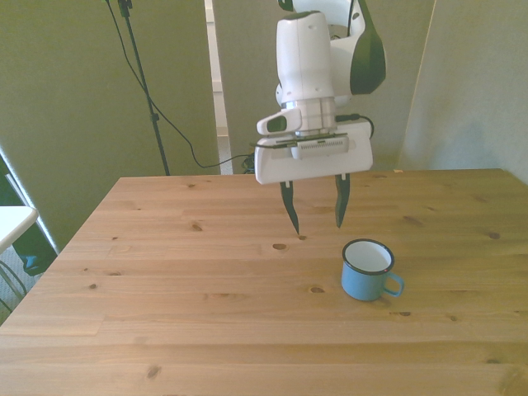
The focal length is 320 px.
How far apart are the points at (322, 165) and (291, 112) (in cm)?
10.4
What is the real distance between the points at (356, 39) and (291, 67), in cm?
14.3
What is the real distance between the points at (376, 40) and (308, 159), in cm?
22.2
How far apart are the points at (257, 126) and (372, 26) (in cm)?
27.7
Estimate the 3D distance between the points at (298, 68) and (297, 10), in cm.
30.8
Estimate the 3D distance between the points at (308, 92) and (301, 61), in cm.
4.5
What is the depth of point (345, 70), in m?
0.540
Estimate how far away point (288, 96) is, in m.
0.502
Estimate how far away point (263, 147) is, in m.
0.522
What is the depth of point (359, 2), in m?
0.602
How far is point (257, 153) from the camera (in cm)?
52.2
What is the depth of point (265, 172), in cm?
53.5
